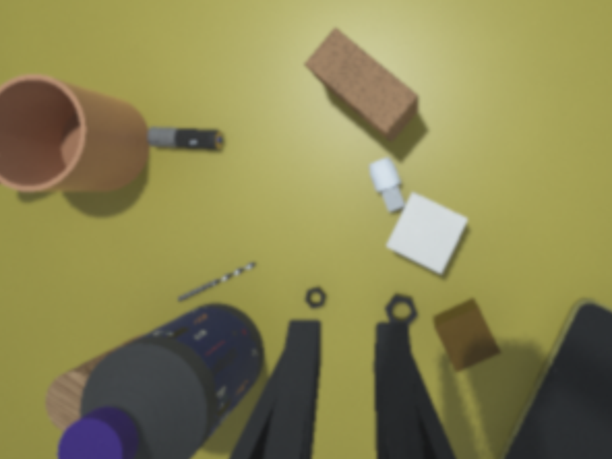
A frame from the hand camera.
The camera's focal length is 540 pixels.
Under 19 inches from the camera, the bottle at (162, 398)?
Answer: Yes.
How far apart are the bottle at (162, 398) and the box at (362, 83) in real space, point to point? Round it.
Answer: 8 inches.
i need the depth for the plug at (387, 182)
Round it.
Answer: 14 inches.
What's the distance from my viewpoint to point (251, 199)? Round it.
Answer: 15 inches.
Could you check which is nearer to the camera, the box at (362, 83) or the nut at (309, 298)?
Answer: The box.
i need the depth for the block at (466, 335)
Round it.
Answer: 13 inches.
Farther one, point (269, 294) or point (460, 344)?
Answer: Point (269, 294).
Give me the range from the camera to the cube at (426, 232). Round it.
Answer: 13 inches.
